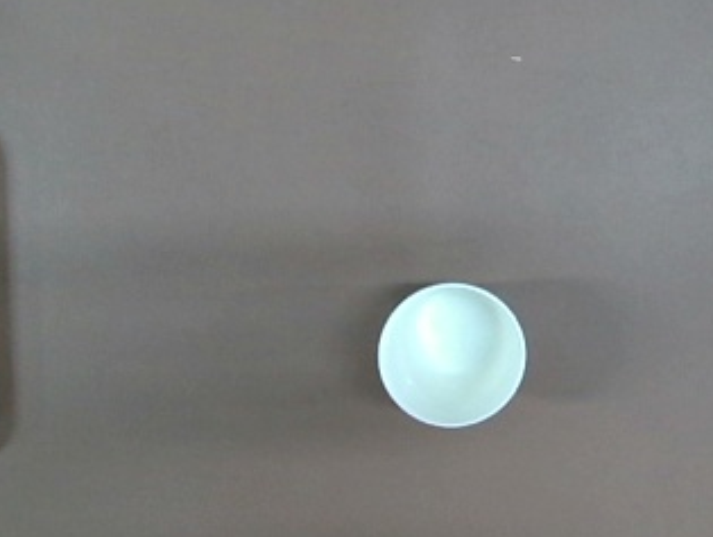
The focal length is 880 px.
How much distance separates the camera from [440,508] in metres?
0.54

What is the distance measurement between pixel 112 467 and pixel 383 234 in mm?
231

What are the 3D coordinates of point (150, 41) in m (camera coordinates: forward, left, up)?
(0.552, 0.120, 0.134)

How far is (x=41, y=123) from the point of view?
57.0cm

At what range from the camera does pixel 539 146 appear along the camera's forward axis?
1.680 ft

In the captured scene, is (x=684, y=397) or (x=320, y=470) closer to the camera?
(x=684, y=397)

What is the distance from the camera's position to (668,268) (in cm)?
50.3

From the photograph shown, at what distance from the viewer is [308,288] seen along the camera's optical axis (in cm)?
54.7

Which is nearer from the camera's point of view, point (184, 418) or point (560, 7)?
point (560, 7)

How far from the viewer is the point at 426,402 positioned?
0.48 meters

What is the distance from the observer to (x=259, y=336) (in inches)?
21.88

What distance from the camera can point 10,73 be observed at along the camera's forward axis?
1.873 ft

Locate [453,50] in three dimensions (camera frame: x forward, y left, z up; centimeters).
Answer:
(51.7, -5.8, 12.7)

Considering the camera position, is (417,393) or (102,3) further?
(102,3)

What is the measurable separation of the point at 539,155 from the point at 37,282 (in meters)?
0.32

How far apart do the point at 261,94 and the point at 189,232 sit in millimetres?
95

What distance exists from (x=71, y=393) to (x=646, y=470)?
364mm

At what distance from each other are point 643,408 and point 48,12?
430 mm

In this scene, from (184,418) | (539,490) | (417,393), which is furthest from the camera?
(184,418)

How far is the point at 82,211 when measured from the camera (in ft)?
1.87

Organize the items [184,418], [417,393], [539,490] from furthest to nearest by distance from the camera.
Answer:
[184,418], [539,490], [417,393]

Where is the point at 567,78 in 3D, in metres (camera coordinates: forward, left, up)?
(0.506, -0.124, 0.111)

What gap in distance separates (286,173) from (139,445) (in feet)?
0.65
